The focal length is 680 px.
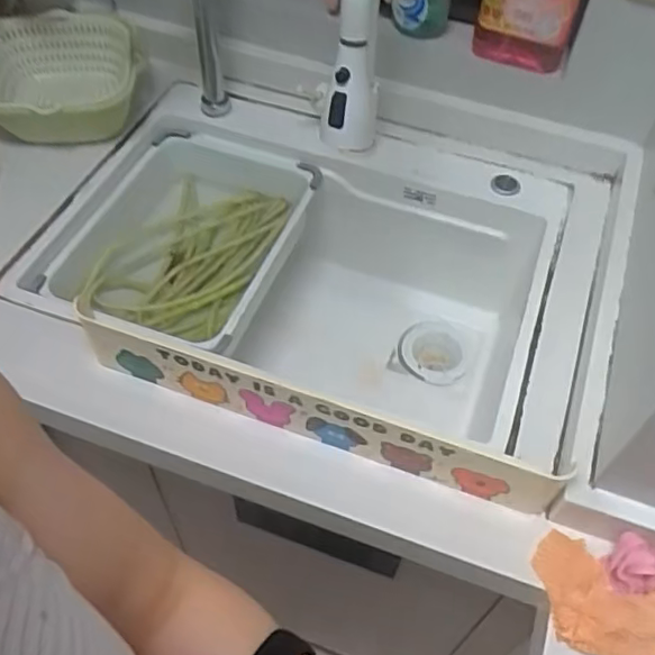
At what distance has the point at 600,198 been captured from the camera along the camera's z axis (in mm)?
878

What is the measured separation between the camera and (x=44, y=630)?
24.1cm

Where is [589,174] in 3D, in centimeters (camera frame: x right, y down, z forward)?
(33.7, -19.6, 86.7)

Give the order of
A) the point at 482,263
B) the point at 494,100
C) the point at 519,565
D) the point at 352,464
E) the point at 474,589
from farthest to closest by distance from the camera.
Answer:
1. the point at 482,263
2. the point at 494,100
3. the point at 474,589
4. the point at 352,464
5. the point at 519,565

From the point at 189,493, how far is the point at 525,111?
0.630 meters

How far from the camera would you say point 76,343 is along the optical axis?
71.5 centimetres

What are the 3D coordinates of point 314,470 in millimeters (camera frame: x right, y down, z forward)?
(-13, 137, 648)

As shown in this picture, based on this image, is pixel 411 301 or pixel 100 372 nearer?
pixel 100 372

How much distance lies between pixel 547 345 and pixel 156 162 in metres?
0.647

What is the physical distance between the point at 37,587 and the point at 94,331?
0.429 metres

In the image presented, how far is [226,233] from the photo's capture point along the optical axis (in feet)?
3.026

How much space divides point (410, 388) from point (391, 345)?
8.8 centimetres

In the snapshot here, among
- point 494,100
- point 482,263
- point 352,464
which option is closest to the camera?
point 352,464

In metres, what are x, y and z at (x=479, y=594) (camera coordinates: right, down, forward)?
(0.174, 0.306, 0.764)

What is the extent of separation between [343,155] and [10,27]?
0.469 meters

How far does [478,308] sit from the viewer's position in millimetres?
1009

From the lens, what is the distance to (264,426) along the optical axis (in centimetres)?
66.7

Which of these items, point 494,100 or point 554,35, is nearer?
point 554,35

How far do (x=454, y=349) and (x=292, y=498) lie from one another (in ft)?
1.459

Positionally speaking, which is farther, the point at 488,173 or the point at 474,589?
the point at 488,173

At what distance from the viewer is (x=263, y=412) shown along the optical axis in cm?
65.4

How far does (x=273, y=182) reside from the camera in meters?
0.947

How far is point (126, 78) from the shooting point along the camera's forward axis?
2.881ft
